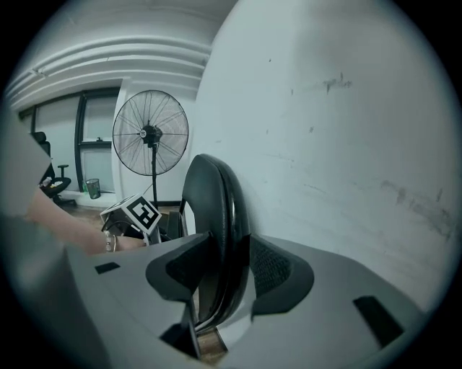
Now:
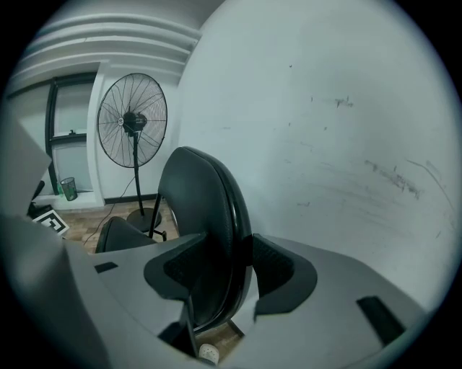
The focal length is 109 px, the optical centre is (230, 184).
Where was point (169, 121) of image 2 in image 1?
[187, 133]
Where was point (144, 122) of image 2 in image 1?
[161, 135]
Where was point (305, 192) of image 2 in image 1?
[283, 222]
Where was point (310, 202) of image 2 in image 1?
[288, 236]
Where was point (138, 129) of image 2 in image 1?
[156, 141]
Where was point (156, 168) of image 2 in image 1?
[177, 176]
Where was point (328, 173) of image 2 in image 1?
[314, 196]
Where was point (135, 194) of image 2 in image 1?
[152, 199]
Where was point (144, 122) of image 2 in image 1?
[160, 134]
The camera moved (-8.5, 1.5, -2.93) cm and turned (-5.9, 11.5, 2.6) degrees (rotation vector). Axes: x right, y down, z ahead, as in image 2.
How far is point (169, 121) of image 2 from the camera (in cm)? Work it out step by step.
Same point in image 1: (187, 133)
Lens distortion: too large to triangulate
Depth ≈ 112.2 cm
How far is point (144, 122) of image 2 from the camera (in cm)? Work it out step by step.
Same point in image 1: (160, 134)
Lens distortion: too large to triangulate
Depth ≈ 68.9 cm
